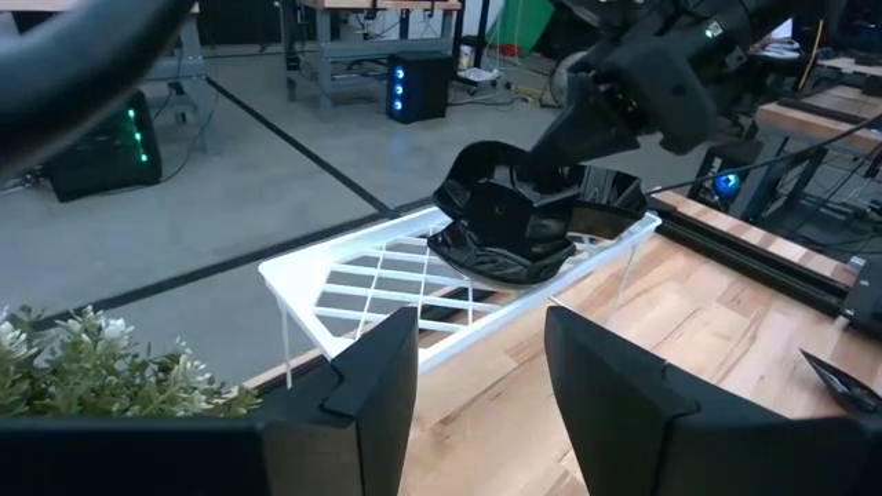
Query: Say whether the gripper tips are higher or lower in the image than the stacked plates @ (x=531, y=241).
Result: Lower
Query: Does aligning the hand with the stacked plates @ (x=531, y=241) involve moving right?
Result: Yep
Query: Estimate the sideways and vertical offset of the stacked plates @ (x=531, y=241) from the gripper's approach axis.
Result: Right 5.6 centimetres, down 5.3 centimetres
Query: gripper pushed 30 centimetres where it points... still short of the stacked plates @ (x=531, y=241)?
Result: Nope
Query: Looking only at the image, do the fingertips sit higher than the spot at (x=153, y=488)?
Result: Yep
